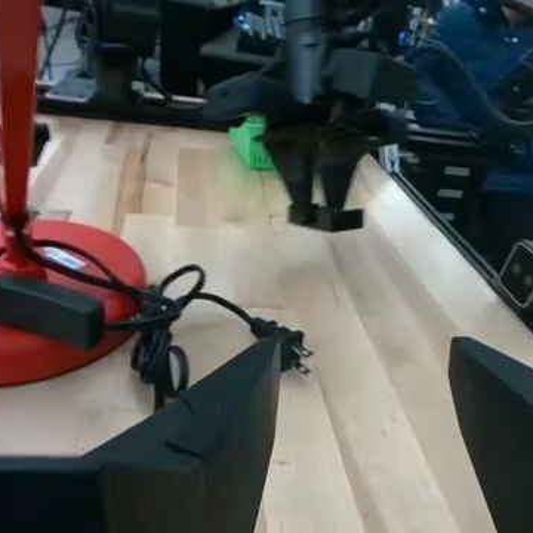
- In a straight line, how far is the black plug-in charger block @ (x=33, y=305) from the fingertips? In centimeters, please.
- ~20.0cm
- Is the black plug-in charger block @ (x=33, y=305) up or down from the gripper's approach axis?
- down
